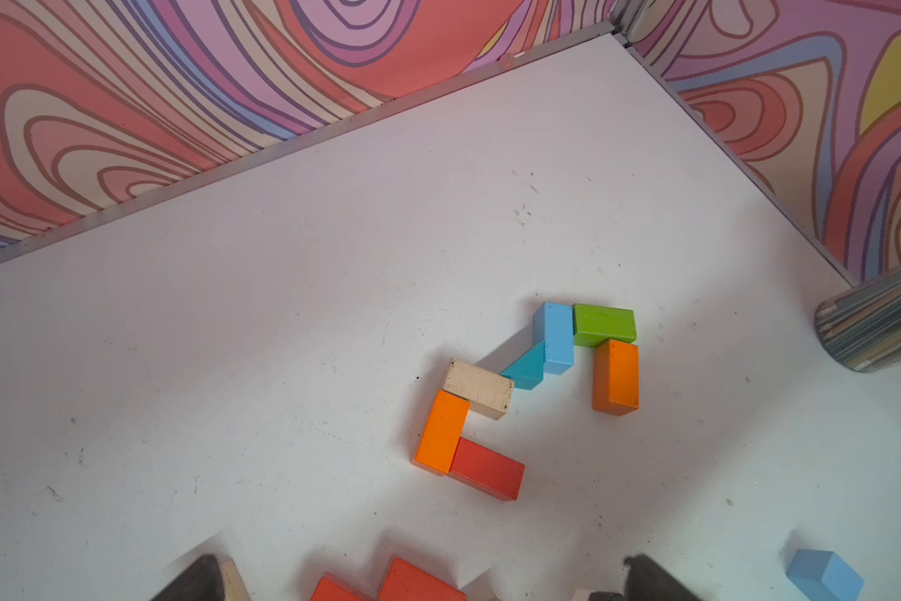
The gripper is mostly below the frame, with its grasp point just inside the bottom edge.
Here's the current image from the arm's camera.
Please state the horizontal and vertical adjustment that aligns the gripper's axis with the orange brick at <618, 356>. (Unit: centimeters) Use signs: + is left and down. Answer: -18.6, 8.7
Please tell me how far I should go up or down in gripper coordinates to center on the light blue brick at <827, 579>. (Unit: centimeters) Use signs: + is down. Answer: 21.6
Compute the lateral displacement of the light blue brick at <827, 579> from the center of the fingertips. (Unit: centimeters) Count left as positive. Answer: -33.2
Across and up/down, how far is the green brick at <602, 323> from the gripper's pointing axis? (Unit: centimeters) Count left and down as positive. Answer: -17.6, 6.6
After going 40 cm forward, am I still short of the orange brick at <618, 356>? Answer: no
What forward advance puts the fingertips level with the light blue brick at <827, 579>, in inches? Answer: 5.9
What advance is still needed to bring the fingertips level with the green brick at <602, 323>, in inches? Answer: 11.4
